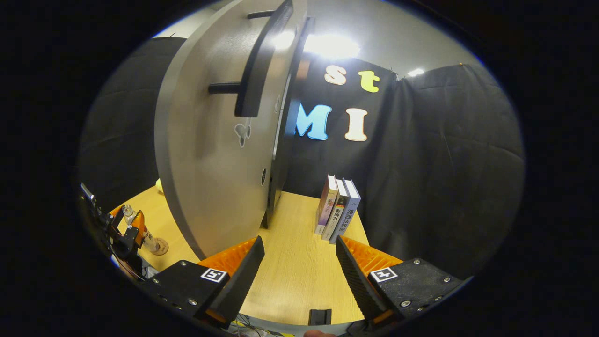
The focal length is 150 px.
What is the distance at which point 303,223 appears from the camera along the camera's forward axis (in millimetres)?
586

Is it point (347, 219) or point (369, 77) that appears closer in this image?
point (347, 219)

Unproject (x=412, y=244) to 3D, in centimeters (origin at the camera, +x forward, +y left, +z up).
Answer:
(52.7, -60.2, -44.1)

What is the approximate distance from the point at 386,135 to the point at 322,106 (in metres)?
0.534

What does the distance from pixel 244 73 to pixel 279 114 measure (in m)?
0.317

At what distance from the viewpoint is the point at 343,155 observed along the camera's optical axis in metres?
0.988

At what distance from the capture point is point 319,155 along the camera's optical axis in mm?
982

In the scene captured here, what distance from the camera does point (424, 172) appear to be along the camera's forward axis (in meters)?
0.615

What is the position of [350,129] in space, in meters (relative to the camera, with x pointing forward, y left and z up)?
(0.983, -0.359, 0.341)

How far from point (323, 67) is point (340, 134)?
2.412 feet

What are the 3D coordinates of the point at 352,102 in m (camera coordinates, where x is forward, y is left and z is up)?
(0.981, -0.406, 0.610)

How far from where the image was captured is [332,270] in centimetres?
37.4

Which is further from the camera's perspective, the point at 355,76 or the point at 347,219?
the point at 355,76

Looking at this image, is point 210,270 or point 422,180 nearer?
point 210,270

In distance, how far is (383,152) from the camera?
938 mm

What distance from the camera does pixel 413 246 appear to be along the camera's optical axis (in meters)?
0.513

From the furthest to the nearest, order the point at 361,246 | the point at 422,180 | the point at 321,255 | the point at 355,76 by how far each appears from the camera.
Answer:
1. the point at 355,76
2. the point at 422,180
3. the point at 321,255
4. the point at 361,246

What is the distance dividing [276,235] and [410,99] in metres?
1.319

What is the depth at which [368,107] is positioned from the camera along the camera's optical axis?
3.211ft

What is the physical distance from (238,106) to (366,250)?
0.153 meters

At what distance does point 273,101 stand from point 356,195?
0.377 metres

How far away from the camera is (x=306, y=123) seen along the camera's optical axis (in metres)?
0.950

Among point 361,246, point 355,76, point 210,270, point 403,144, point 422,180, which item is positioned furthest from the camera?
point 355,76
